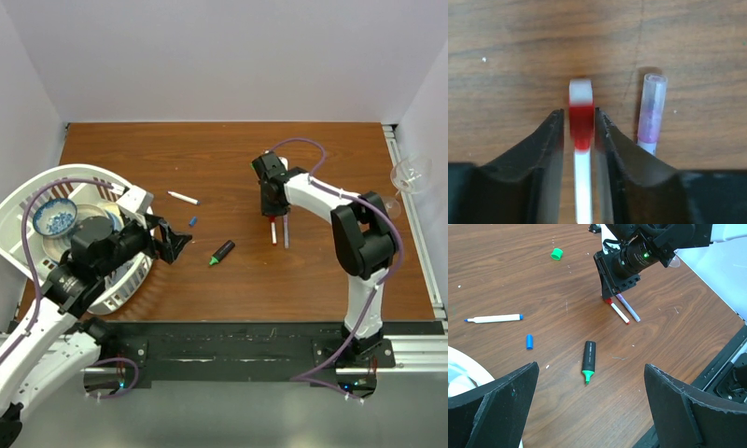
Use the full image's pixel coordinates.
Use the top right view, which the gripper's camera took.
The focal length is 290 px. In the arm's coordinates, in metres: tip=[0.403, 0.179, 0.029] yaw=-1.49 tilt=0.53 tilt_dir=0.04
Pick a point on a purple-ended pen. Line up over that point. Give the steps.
Purple-ended pen: pixel (652, 109)
Going straight down, the gripper lands at: (577, 115)
Gap right in the picture ≈ 0.041 m
Gap up in the picture ≈ 0.001 m
Picture right, in the arm's axes = (cos(yaw), sin(yaw)) = (cos(-1.49), sin(-1.49)) = (0.081, -0.997)
Picture up, in the arm's axes = (-sin(yaw), cos(yaw)) = (0.997, 0.081)
Move = gap right · picture right + gap up · picture up = 0.041 · (0.081, -0.997) + 0.001 · (0.997, 0.081) = (0.004, -0.041) m
Target = tip + move = (0.403, 0.179) + (0.004, -0.041) = (0.407, 0.138) m
Distance to move = √(0.004² + (-0.041)²) = 0.041 m
Lined up to begin with (within 0.02 m)? 0.041 ≥ 0.02, so no
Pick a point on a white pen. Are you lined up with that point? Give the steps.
White pen: pixel (582, 186)
Going straight down, the gripper lands at: (577, 115)
Gap right in the picture ≈ 0.002 m
Gap up in the picture ≈ -0.050 m
Picture right, in the arm's axes = (cos(yaw), sin(yaw)) = (cos(-1.49), sin(-1.49)) = (0.081, -0.997)
Picture up, in the arm's axes = (-sin(yaw), cos(yaw)) = (0.997, 0.081)
Move = gap right · picture right + gap up · picture up = 0.002 · (0.081, -0.997) + (-0.050) · (0.997, 0.081) = (-0.050, -0.006) m
Target = tip + move = (0.403, 0.179) + (-0.050, -0.006) = (0.353, 0.173) m
Distance to move = √((-0.050)² + (-0.006)²) = 0.050 m
Lined up (within 0.02 m)? 0.050 ≥ 0.02, so no
